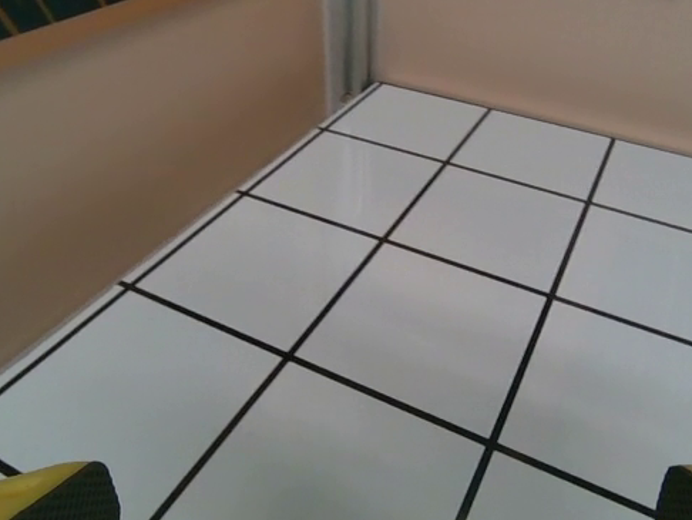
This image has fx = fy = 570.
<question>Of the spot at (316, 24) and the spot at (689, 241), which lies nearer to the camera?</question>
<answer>The spot at (689, 241).</answer>
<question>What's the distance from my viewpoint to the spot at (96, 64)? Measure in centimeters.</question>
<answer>30.7 cm.</answer>
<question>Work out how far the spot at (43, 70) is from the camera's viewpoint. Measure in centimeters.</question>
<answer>28.3 cm.</answer>
